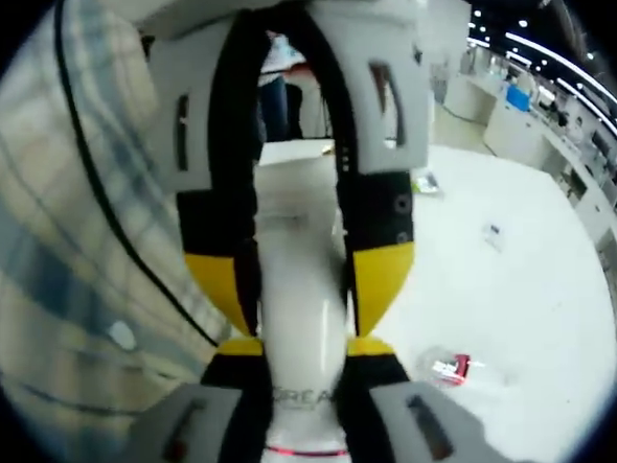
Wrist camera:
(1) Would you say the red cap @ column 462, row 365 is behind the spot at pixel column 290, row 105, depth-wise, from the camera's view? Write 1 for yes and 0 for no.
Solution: 0
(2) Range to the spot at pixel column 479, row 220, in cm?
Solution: Roughly 32.5 cm from the viewpoint.
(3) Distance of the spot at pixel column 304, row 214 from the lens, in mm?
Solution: I'd say 105 mm.
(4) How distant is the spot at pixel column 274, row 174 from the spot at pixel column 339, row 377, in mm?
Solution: They're about 109 mm apart.
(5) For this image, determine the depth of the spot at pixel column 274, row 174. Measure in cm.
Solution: Its depth is about 12.4 cm.
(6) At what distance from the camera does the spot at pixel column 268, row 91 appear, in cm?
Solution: I'd estimate 88.5 cm.
